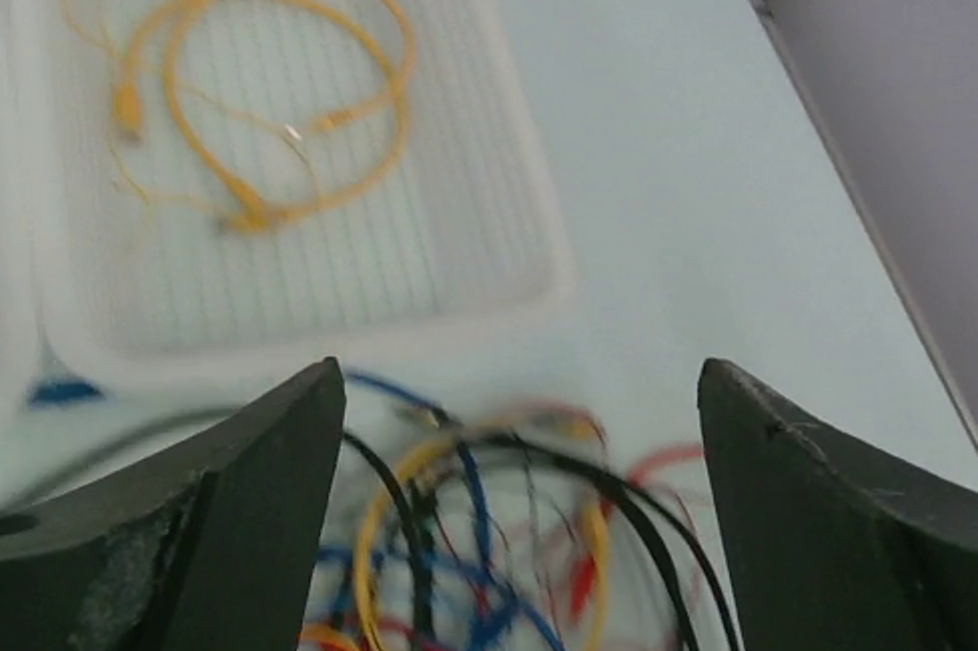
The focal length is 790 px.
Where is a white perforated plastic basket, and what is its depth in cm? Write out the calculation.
Location: (157, 299)
Endpoints: (22, 106), (508, 53)
Apparent size = sqrt((508 - 22)**2 + (106 - 53)**2) = 489 px
Actual size ~ 26.4 cm
Distance = focal length * actual size / apparent size = 790 * 26.4 / 489 = 42.7 cm
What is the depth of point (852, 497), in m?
0.08
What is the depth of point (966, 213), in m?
0.72
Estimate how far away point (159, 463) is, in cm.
9.5
